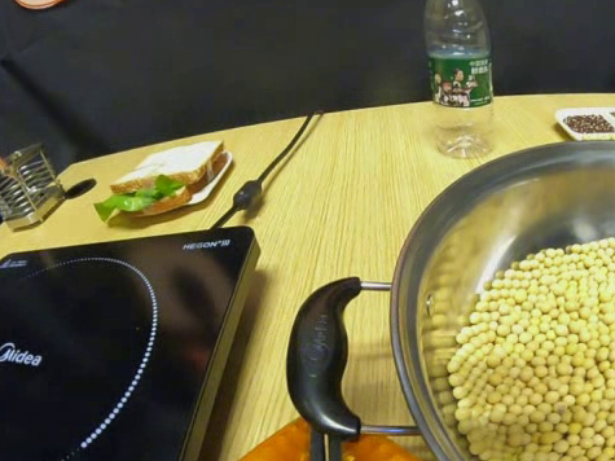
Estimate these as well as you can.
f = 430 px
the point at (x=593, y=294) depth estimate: 20 centimetres
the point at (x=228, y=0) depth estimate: 53 centimetres
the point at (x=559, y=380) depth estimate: 16 centimetres
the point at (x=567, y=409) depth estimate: 15 centimetres
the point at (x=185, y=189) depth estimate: 38 centimetres
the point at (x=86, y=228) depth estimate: 41 centimetres
